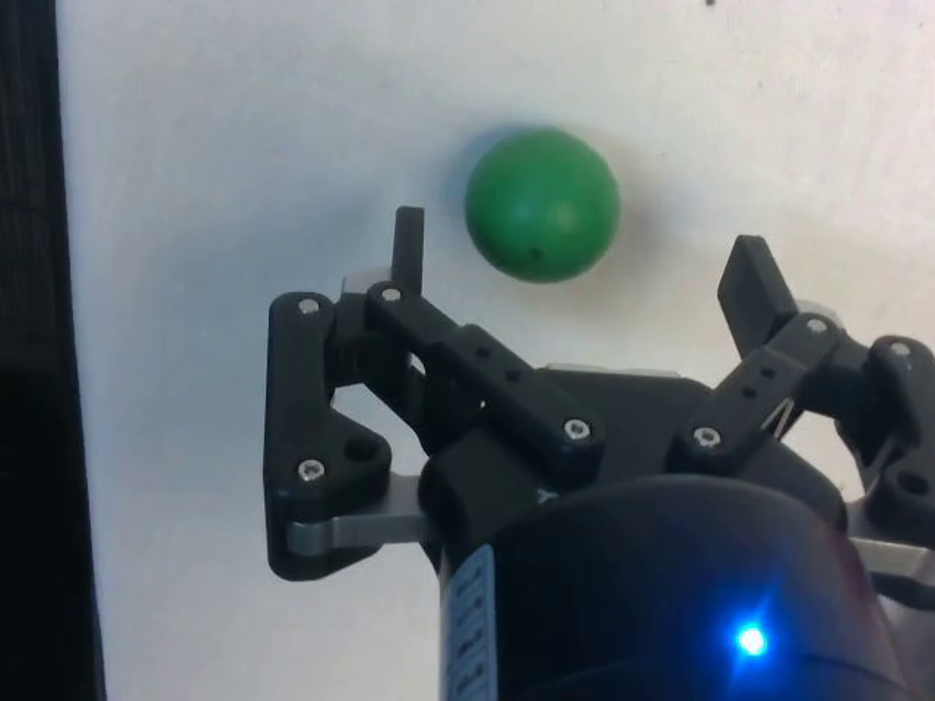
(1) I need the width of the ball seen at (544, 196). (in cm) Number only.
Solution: 4.2
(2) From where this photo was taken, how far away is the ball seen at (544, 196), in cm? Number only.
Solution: 23.4
